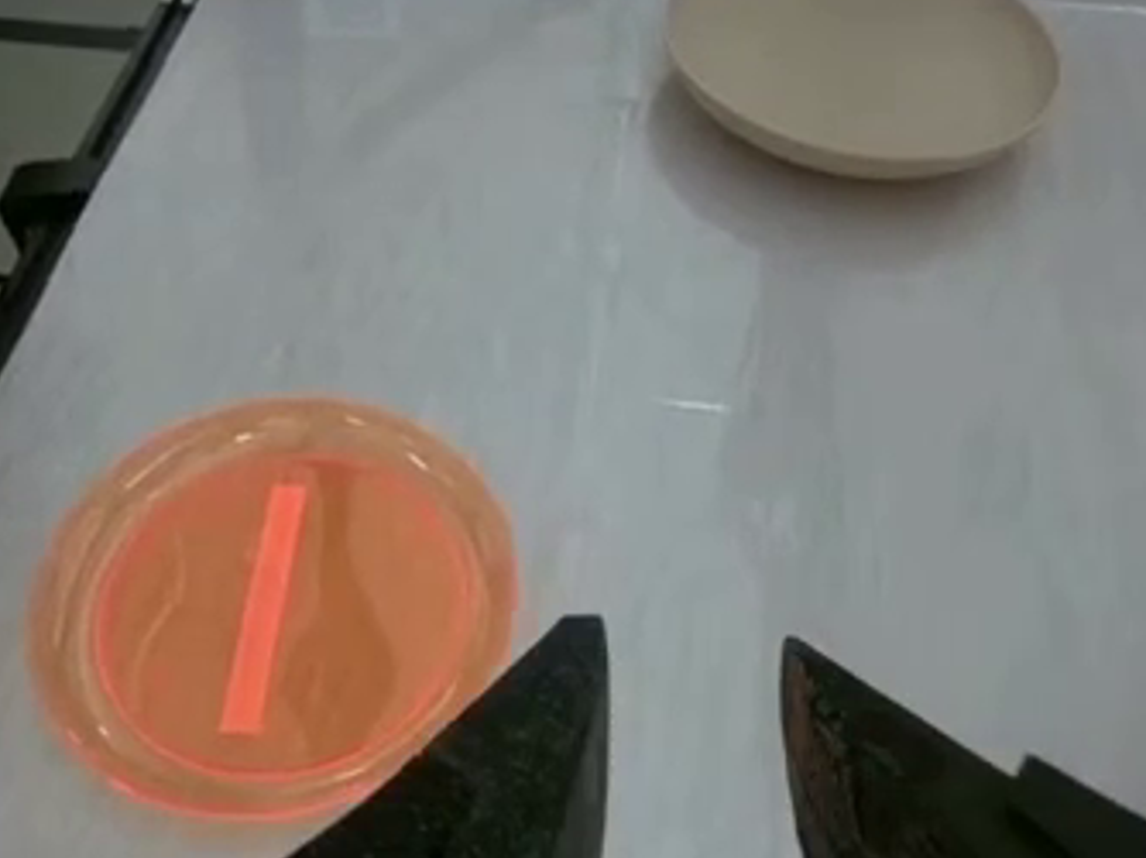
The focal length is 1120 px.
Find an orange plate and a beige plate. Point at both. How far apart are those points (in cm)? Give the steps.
Orange plate: pixel (272, 592), depth: about 37.6 cm
Beige plate: pixel (859, 49), depth: about 59.5 cm
Offset across the image: about 36.8 cm
Depth offset = 59.5 - 37.6 = 21.9 cm
Total distance = sqrt(offset across the image^2 + depth offset^2) = sqrt(36.8^2 + 21.9^2) = 42.8 cm
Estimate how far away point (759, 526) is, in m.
0.405
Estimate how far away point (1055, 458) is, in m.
0.429
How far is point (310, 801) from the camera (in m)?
0.329
